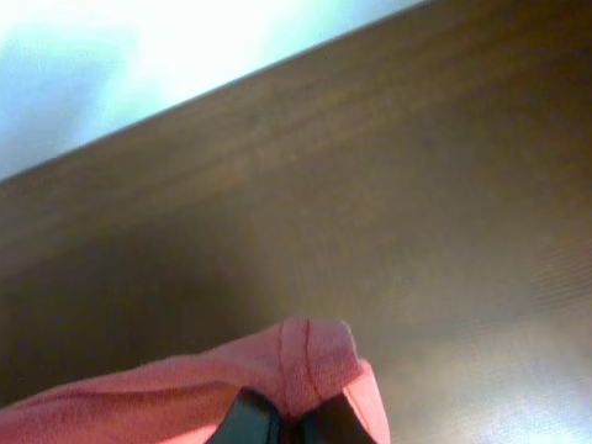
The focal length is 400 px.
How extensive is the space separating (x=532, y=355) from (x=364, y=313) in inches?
7.10

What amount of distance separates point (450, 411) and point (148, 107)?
0.539 meters

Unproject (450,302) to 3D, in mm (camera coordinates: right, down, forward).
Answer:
(175, 91, 453)

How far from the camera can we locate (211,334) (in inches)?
19.29

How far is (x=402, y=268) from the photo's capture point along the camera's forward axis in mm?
471

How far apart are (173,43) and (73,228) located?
0.956 feet

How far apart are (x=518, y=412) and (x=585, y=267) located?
6.81 inches

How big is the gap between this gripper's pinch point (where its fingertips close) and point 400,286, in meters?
0.393

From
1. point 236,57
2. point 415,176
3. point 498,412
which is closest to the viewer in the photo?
point 498,412

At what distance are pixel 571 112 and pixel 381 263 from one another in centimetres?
29.1

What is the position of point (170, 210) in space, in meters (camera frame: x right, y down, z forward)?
(-0.169, -0.016, 0.539)

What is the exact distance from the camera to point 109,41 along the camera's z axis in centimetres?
44.0

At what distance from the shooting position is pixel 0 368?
526mm

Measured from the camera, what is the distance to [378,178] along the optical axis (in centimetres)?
50.1

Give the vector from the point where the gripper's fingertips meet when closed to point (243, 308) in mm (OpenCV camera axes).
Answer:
(-63, 72, 396)

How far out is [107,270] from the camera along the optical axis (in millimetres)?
533

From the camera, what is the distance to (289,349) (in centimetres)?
8.2

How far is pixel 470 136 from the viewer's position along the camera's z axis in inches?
19.46

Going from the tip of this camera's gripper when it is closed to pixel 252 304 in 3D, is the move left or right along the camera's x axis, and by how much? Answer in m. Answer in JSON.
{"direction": "left", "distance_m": 0.052}

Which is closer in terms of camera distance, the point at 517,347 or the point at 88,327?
the point at 517,347

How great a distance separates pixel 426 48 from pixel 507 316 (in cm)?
35.1

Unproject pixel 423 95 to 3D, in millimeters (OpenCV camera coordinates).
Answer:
(165, -163, 517)

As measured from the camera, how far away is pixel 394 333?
0.455m

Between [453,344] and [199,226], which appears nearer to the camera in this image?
[453,344]

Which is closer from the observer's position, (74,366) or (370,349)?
(370,349)

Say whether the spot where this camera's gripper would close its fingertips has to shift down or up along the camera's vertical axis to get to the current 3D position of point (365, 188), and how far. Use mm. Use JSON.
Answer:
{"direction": "up", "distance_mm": 77}

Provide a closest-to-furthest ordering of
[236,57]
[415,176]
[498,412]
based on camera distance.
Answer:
[498,412] → [415,176] → [236,57]
